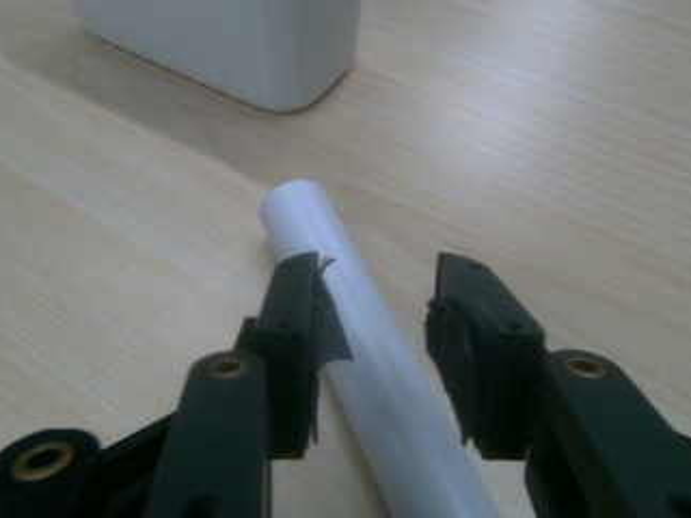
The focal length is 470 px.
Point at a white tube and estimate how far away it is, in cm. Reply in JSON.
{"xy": [424, 473], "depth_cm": 11.6}
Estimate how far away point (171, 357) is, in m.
0.151
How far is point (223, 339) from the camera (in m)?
0.156
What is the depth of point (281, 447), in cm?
7.6
